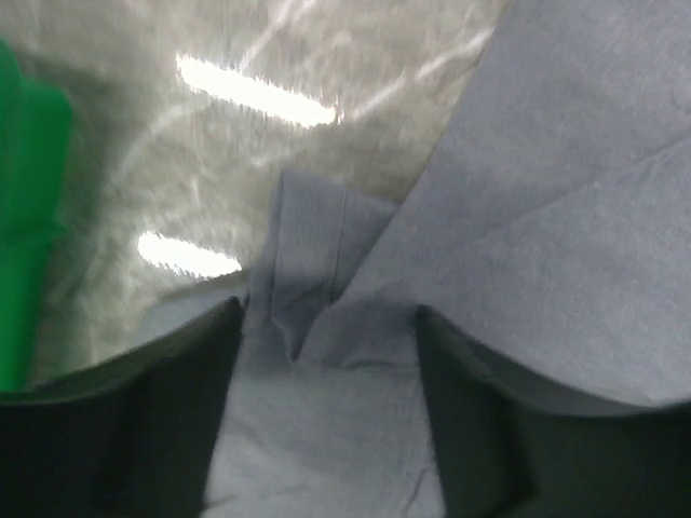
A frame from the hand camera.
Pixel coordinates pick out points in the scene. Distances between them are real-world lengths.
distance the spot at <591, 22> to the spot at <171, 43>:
162 millimeters
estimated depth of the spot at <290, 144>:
168 millimeters
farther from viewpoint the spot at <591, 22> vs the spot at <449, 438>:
The spot at <591, 22>
